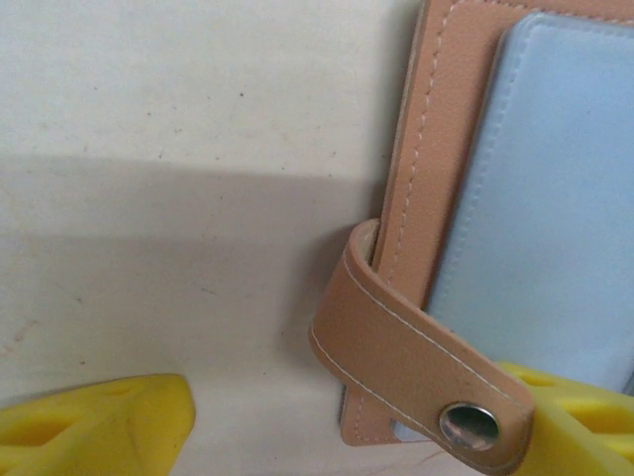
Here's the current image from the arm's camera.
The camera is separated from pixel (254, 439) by 90 millimeters.
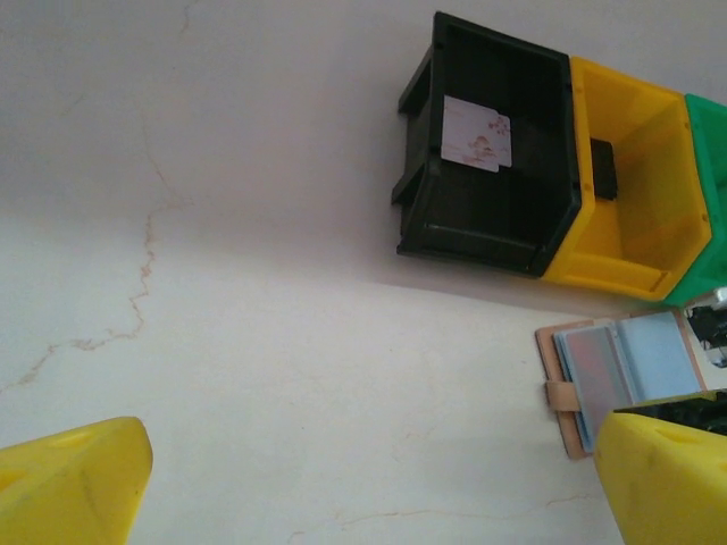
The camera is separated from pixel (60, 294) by 279 millimeters.
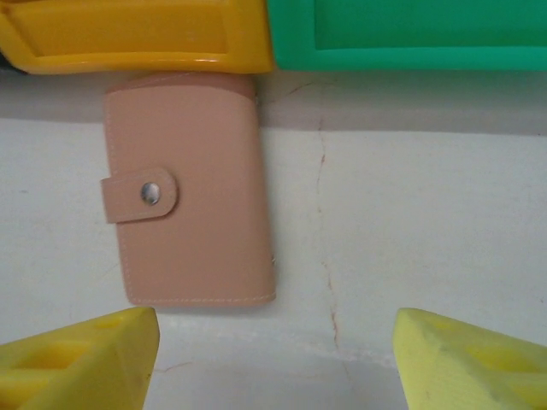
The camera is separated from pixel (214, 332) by 166 millimeters.
